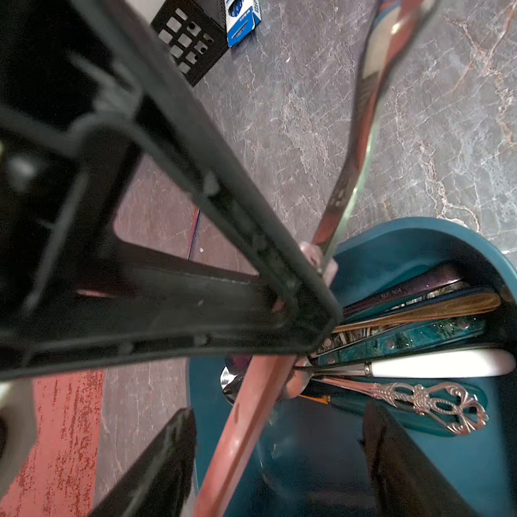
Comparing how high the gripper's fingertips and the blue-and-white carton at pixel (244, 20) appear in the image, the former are lower.
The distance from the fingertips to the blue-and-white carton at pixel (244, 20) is 42.6 cm.
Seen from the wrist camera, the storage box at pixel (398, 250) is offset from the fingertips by 7.5 cm right.
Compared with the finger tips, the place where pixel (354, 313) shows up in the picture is higher.
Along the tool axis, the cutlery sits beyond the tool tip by 6.8 cm.
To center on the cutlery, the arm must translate right.
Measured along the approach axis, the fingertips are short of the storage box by 10.4 cm.
